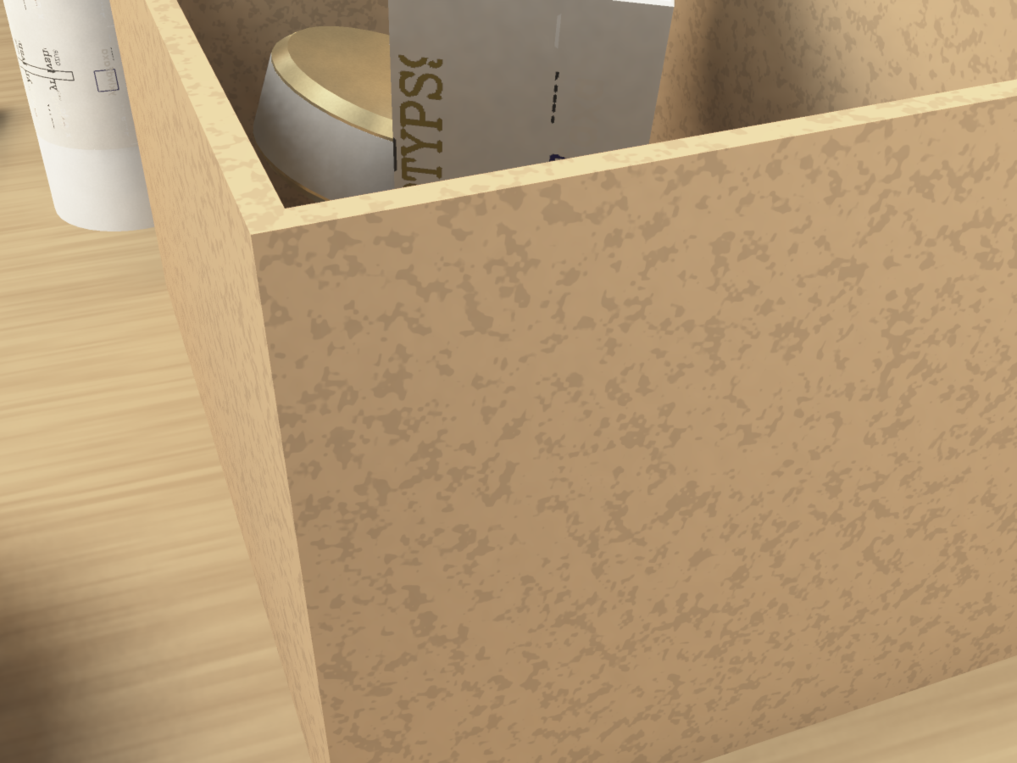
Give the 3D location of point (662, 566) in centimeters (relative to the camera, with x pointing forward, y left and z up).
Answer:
(27.0, -3.4, -4.0)

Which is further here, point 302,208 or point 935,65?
point 935,65

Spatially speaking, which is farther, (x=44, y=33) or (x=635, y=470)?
(x=44, y=33)

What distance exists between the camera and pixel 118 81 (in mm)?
526

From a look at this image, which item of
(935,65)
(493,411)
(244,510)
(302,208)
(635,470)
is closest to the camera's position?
(302,208)

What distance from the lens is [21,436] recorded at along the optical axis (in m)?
0.435

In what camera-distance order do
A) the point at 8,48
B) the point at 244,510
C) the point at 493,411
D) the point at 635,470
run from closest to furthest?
the point at 493,411 < the point at 635,470 < the point at 244,510 < the point at 8,48

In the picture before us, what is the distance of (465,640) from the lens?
260 millimetres

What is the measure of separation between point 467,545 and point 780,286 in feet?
0.261

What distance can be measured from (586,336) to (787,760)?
14.8cm

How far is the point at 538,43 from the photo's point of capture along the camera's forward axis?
30.0cm

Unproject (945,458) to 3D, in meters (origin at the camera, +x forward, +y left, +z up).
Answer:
(0.285, -0.101, -0.018)

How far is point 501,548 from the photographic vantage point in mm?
249

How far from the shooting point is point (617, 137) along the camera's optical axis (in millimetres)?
321

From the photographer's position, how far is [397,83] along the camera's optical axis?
314mm

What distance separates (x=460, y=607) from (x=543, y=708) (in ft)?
0.140

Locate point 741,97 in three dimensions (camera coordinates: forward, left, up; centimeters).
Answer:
(42.2, -8.0, 9.7)

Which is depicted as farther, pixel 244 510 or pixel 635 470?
pixel 244 510

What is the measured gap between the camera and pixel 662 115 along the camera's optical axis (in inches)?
18.95

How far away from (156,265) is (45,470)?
0.142 meters

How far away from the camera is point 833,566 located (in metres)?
0.292

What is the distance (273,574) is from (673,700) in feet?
0.334

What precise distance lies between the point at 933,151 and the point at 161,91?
18.4cm
